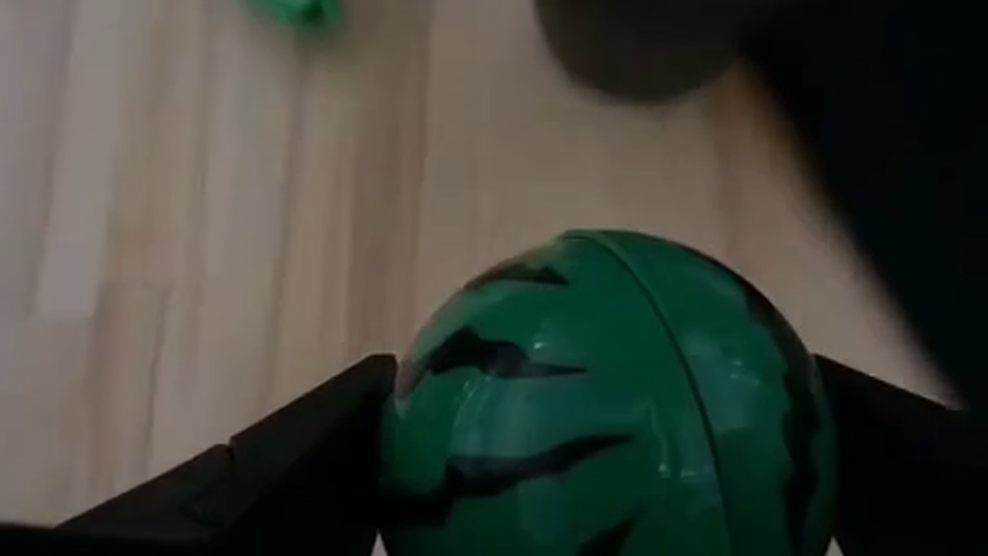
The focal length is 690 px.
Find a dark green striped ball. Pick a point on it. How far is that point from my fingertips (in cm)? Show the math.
Where the fingertips would meet: pixel (600, 392), depth ≈ 11.0 cm
Dark green striped ball: pixel (599, 440), depth ≈ 7.1 cm
Forward = object depth − fingertip depth = 7.1 − 11.0 = -3.9 cm
Right of the fingertips ≈ -0.4 cm
Down from the fingertips ≈ -0.2 cm
Distance = √(forward² + right² + down²) = √((-3.9)² + (-0.4)² + (-0.2)²) = 3.9 cm
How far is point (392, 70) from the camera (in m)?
0.275
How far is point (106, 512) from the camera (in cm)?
6.0
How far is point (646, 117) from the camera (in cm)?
27.4
